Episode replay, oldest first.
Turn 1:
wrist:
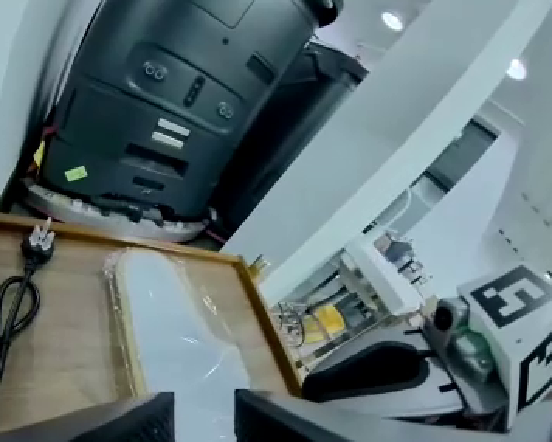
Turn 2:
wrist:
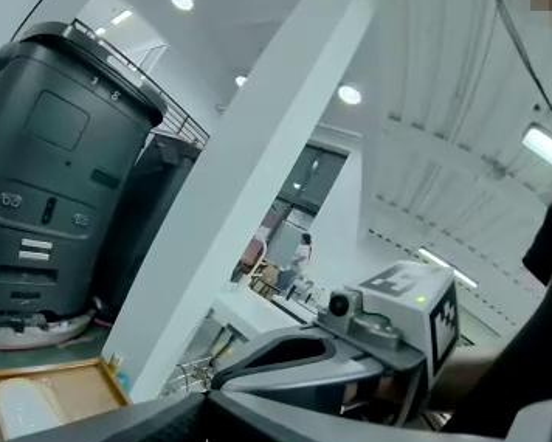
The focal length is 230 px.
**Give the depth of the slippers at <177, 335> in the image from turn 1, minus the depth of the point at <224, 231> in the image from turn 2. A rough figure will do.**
-52 centimetres

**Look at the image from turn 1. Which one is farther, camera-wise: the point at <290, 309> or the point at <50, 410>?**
The point at <290, 309>

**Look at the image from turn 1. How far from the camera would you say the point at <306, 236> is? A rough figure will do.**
69 centimetres

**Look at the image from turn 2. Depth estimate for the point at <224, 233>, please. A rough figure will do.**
71 centimetres

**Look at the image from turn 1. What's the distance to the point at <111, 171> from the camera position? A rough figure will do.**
57 centimetres

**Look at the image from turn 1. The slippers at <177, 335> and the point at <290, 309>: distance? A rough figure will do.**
119 centimetres

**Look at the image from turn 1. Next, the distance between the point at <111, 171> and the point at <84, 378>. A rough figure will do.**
62 centimetres

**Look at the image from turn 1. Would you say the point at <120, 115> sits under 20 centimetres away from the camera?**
Nope

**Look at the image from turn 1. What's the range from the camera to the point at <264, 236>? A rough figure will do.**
78 centimetres

